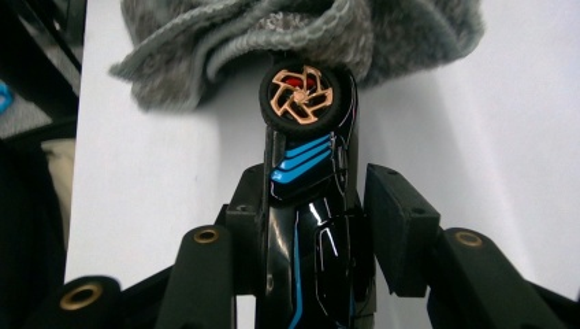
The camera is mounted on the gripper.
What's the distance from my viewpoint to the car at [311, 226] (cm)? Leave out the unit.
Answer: 7.6
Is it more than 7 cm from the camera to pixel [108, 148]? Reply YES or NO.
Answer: YES
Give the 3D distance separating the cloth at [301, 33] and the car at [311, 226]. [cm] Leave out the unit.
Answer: 6.4
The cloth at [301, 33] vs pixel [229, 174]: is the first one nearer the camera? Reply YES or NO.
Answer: YES
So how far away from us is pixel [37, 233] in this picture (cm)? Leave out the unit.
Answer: 22.2
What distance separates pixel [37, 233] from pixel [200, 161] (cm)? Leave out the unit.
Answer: 16.4
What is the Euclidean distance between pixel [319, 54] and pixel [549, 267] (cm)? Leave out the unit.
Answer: 14.4
